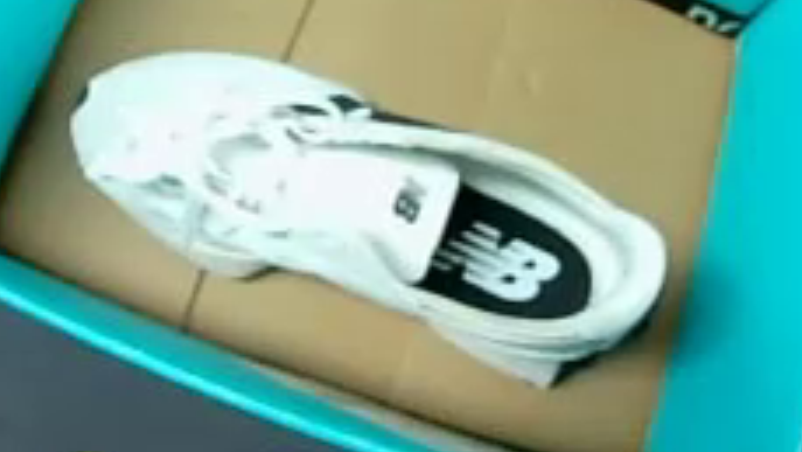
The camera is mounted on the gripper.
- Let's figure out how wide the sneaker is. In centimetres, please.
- 7.3 centimeters
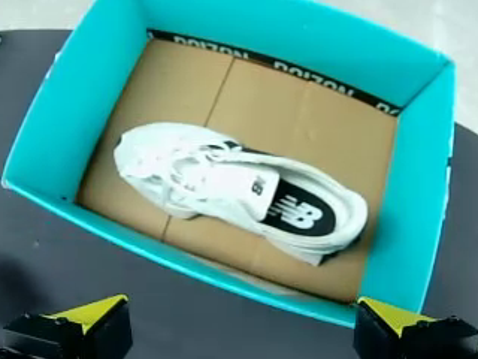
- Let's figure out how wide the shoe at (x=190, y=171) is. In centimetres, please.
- 7.1 centimeters
